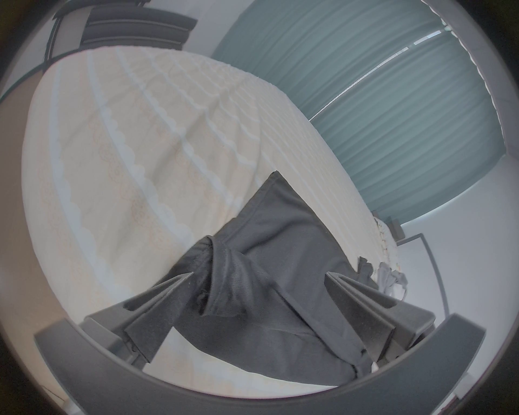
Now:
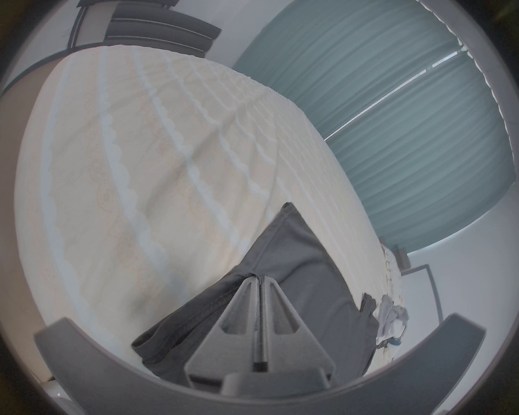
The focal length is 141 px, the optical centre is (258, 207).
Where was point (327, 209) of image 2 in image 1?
[313, 180]
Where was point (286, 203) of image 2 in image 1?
[273, 172]
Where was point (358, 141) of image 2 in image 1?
[343, 119]
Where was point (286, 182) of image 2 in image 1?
[272, 156]
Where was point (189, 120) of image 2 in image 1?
[178, 108]
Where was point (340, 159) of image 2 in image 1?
[326, 137]
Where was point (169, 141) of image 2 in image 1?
[164, 125]
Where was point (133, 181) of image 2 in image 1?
[139, 158]
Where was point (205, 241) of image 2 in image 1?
[205, 201]
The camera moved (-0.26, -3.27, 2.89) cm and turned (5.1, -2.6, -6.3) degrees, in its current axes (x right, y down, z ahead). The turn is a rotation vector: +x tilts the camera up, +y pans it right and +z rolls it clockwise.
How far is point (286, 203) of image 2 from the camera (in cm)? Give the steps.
In image 1: (273, 172)
Lens distortion: small
With the camera's turn undone = (273, 172) rotated by (-5.1, 2.6, 6.3) degrees = (282, 187)
Shift in y = 187 − 203 = -16 px
Pixels from centre = 187 − 207 = -20 px
Depth = (focal length × move down − pixels from centre × move ahead) ÷ shift = (141 × (-3.27) − (-20) × 2.89) ÷ (-16) = (-461.07 − (-57.8)) ÷ (-16) = -403.27 ÷ (-16) = 25.2 cm
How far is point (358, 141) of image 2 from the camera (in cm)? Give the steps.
In image 1: (343, 119)
Lens distortion: too large to triangulate
Depth by eye ≈ 113.4 cm
